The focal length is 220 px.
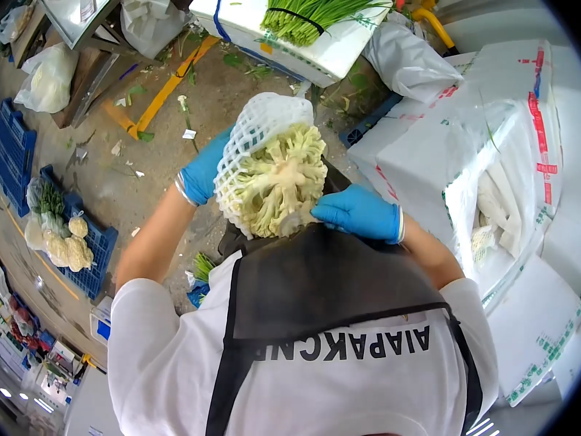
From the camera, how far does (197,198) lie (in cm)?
29.3

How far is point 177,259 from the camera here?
62.86 inches

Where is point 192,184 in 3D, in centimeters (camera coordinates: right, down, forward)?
(-13.0, -4.5, 27.6)

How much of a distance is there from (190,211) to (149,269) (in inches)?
4.42

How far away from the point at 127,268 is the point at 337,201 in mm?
335

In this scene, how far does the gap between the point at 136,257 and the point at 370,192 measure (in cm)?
35.4

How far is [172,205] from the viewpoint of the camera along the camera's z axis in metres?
0.28

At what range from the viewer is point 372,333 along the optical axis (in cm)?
17.0

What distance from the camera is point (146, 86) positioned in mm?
1047

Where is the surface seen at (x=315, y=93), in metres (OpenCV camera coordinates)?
(0.163, -0.749, 1.200)

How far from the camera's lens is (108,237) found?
1326 millimetres

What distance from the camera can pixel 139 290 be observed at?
0.22m

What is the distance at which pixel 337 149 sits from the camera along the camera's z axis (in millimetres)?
1340

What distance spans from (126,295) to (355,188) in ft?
1.12

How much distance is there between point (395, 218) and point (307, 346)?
20.3 cm

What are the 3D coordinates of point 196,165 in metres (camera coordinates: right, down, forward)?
(-0.127, -0.071, 0.278)

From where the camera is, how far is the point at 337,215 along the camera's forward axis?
29.5cm
